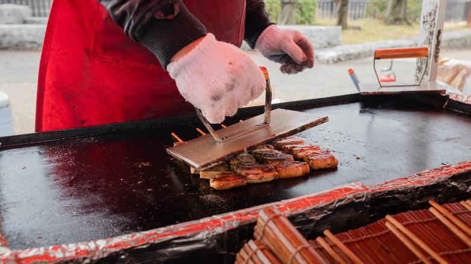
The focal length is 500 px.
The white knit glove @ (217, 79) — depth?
61 centimeters
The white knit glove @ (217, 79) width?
12 centimeters
